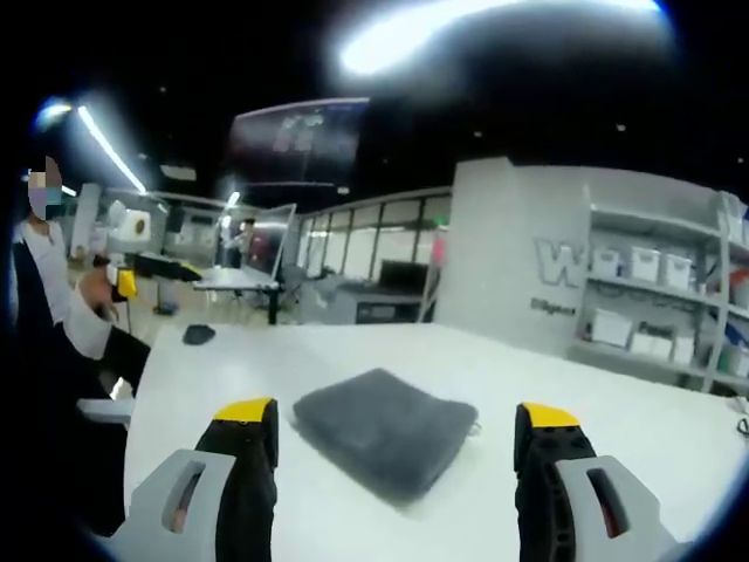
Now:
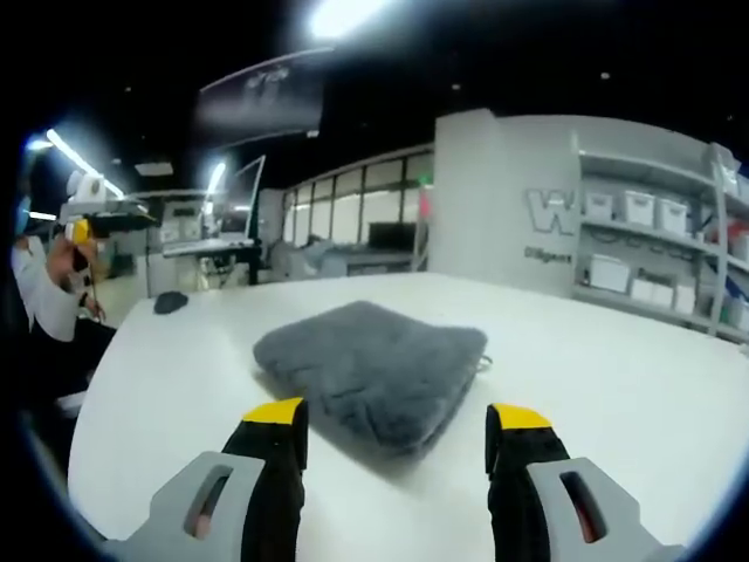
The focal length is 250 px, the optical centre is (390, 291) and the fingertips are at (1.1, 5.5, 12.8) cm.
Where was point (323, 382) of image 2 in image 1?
[350, 437]
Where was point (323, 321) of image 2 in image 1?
[346, 385]
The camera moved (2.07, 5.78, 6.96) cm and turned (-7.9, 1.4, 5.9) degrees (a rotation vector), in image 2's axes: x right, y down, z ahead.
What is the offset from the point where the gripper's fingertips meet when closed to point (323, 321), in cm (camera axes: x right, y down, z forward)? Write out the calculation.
Match in image 1: (346, 385)
Lens distortion: too large to triangulate
Estimated depth: about 26.8 cm
Right of the camera: about -7.4 cm
Down from the camera: about 3.3 cm
From the fingertips = (right, down, depth) - fingertips = (-7.4, 3.3, 26.8) - (1.1, 5.5, 12.8) = (-8.5, -2.2, 14.0) cm
Between the fingers? no
